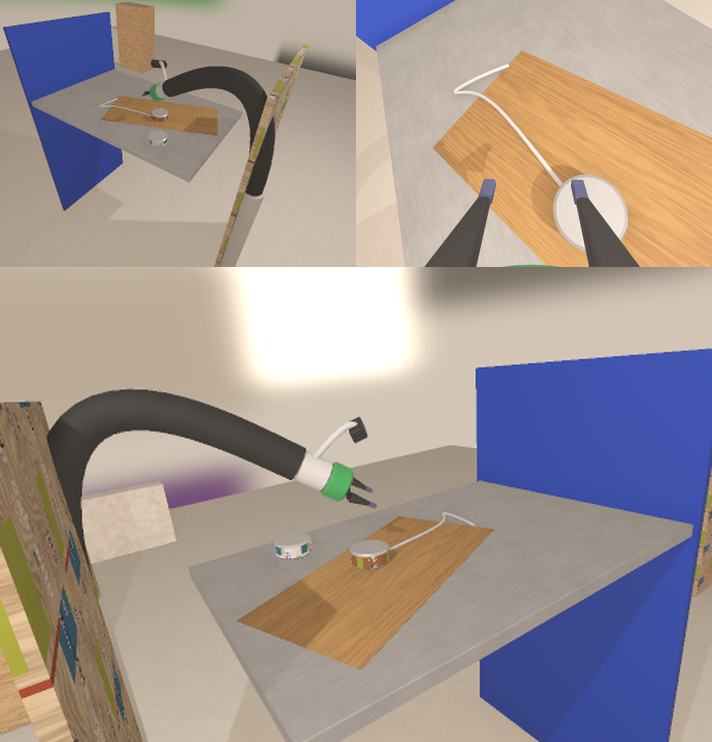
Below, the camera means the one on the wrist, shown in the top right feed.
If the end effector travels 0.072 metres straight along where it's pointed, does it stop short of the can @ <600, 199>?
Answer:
No
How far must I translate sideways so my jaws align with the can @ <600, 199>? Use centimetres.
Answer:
Right by 7.9 centimetres
